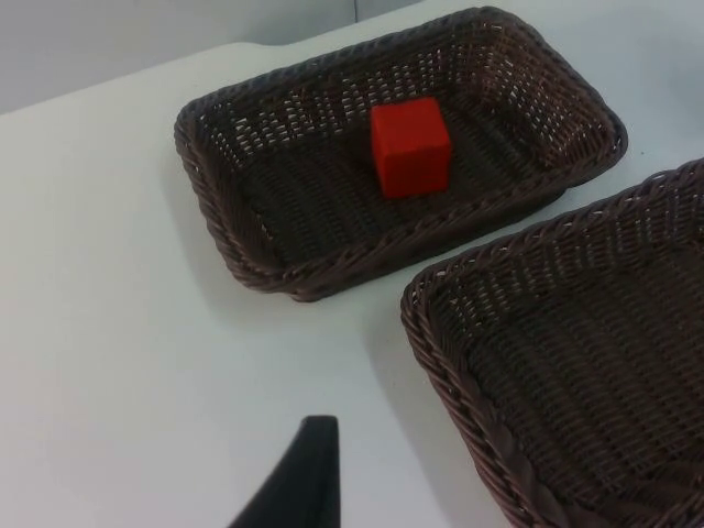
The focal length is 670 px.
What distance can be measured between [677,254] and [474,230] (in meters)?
0.14

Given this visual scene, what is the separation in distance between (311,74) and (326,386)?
0.24 meters

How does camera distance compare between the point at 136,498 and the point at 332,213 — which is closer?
the point at 136,498

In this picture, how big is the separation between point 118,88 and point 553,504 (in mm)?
617

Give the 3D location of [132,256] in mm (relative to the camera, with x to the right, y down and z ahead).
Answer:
(-172, -15, 520)

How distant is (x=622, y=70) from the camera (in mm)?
609

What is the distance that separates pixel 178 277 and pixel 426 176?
0.654 ft

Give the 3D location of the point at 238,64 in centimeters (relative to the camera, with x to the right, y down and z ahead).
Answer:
(-11.1, -20.0, 64.0)

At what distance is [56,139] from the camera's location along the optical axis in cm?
59.7

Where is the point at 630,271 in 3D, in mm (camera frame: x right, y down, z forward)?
(191, -4, 473)

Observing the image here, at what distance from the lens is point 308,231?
0.50 metres

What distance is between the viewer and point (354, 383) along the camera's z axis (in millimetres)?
451

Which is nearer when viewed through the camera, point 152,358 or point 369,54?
point 152,358

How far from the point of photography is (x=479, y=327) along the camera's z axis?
1.478 feet

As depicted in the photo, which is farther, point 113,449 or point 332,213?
point 332,213

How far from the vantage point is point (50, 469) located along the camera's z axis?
0.43 meters

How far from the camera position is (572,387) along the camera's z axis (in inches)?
16.82

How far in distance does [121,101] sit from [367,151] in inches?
9.52

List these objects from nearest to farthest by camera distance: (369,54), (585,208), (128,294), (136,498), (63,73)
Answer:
(136,498)
(585,208)
(128,294)
(369,54)
(63,73)

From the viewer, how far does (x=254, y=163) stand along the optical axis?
54.1cm

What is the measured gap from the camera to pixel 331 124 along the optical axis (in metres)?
0.55

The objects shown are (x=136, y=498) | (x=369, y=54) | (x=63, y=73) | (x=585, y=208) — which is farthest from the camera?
(x=63, y=73)

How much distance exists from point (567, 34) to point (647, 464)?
60.3cm
